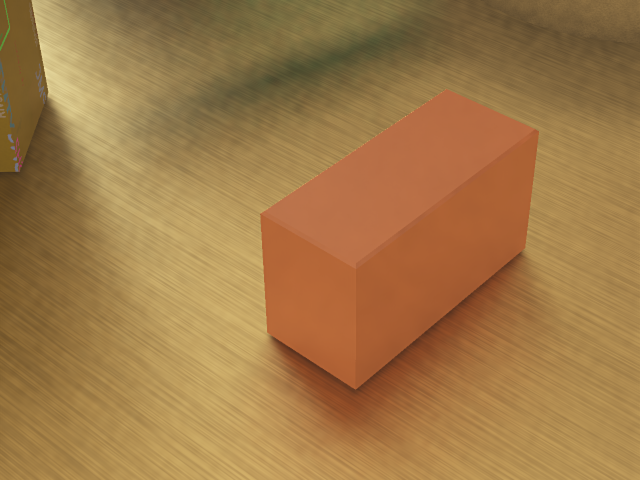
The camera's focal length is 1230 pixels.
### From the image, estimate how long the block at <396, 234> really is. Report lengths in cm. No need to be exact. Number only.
11

